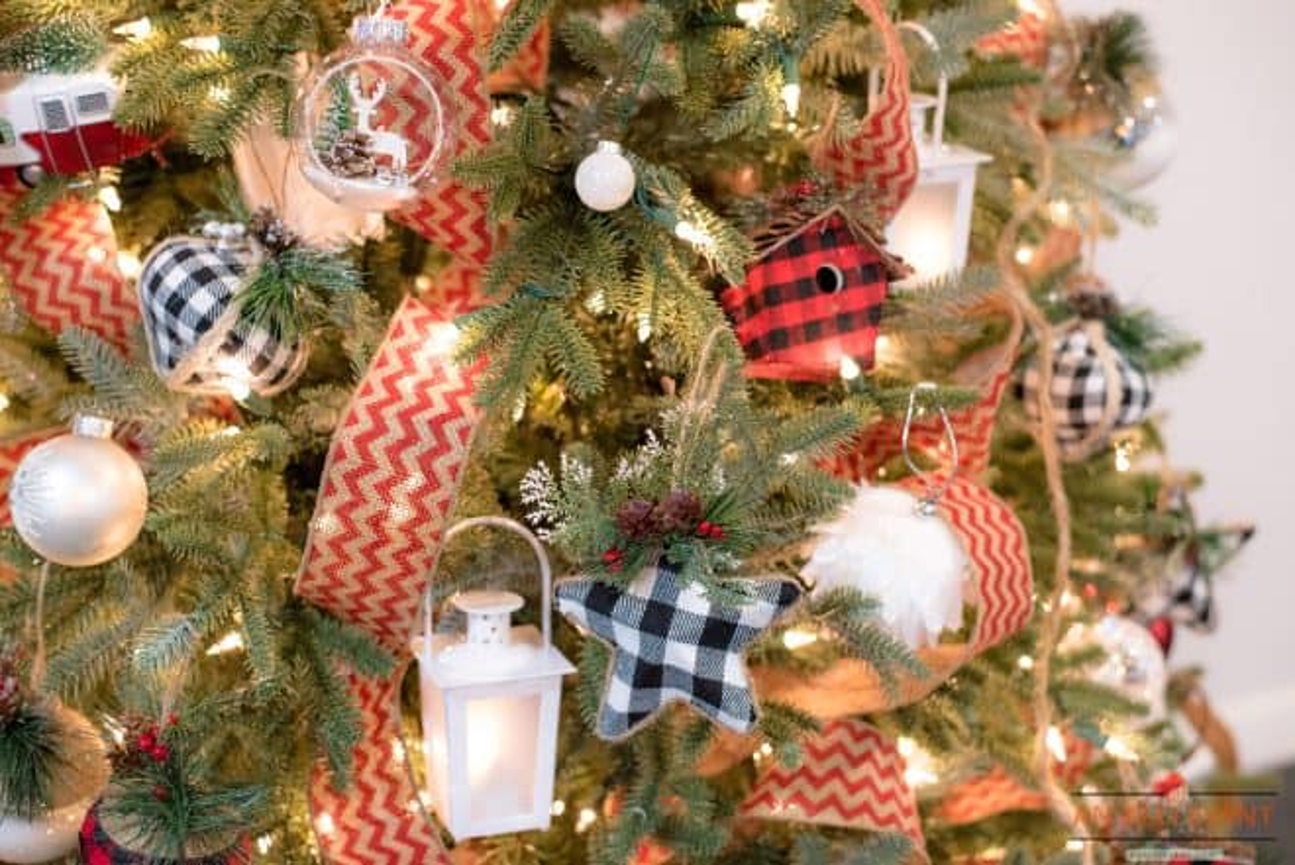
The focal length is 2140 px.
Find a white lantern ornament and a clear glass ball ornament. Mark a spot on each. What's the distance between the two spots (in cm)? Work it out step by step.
White lantern ornament: pixel (493, 709), depth ≈ 109.4 cm
Clear glass ball ornament: pixel (373, 120), depth ≈ 101.7 cm
Difference across the image ≈ 29.4 cm
Depth difference = 109.4 - 101.7 = 7.7 cm
Total distance = sqrt(difference across the image^2 + depth difference^2) = sqrt(29.4^2 + 7.7^2) = 30.4 cm
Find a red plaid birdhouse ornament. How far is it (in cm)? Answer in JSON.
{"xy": [813, 301], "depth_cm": 114.5}
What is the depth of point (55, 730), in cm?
107.7
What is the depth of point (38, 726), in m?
1.072
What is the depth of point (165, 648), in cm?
103.9
